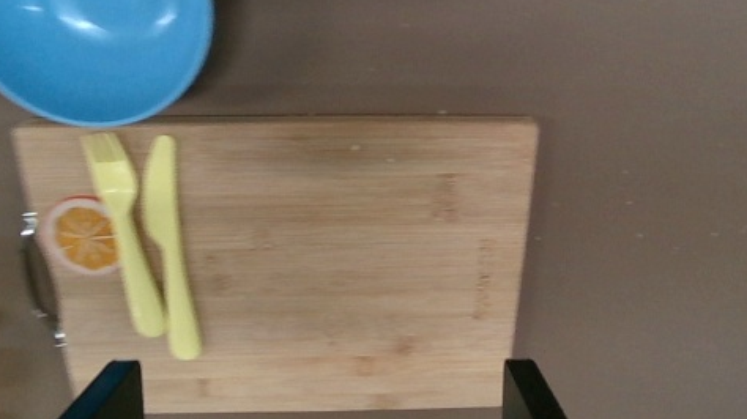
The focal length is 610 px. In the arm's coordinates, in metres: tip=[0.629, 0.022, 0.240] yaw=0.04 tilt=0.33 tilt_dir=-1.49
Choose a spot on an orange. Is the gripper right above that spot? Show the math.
Orange: at (76, 233)
Spot straight below the gripper: (339, 85)
Gap right in the image ≈ -0.177 m
Gap up in the image ≈ -0.092 m
Image right, in the arm's axes = (cos(yaw), sin(yaw)) = (cos(0.04), sin(0.04)) = (0.999, 0.040)
Image up, in the arm's axes = (-sin(yaw), cos(yaw)) = (-0.040, 0.999)
Move = gap right × image right + gap up × image up = -0.177 × (0.999, 0.040) + (-0.092) × (-0.040, 0.999) = (-0.173, -0.099) m
New position = tip + move = (0.629, 0.022) + (-0.173, -0.099) = (0.456, -0.077) m
Distance to move = √((-0.173)² + (-0.099)²) = 0.199 m
Lined up (within 0.02 m)? 0.199 ≥ 0.02, so no
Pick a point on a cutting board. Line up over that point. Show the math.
Cutting board: at (355, 244)
Spot straight below the gripper: (339, 85)
Gap right in the image ≈ 0.008 m
Gap up in the image ≈ -0.108 m
Image right, in the arm's axes = (cos(yaw), sin(yaw)) = (cos(0.04), sin(0.04)) = (0.999, 0.040)
Image up, in the arm's axes = (-sin(yaw), cos(yaw)) = (-0.040, 0.999)
Move = gap right × image right + gap up × image up = 0.008 × (0.999, 0.040) + (-0.108) × (-0.040, 0.999) = (0.012, -0.108) m
New position = tip + move = (0.629, 0.022) + (0.012, -0.108) = (0.641, -0.086) m
Distance to move = √(0.012² + (-0.108)²) = 0.109 m
Lined up before moving (within 0.02 m)? 0.109 ≥ 0.02, so no
